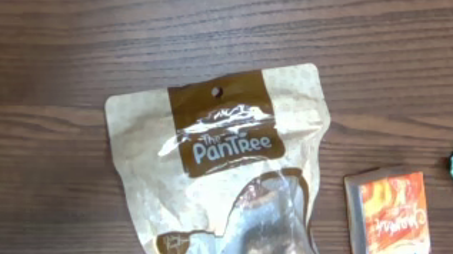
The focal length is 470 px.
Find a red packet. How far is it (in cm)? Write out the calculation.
Location: (385, 193)
Edges: (351, 229), (427, 221)
Size in the image = sqrt((427 - 351)^2 + (229 - 221)^2) = 76 px
Physical size: about 5.6 cm
Distance from the camera = focal length * physical size / size in the image = 470 * 5.6 / 76 = 34.6 cm
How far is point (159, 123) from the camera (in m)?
0.31
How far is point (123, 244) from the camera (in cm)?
32.2
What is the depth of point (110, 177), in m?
0.32
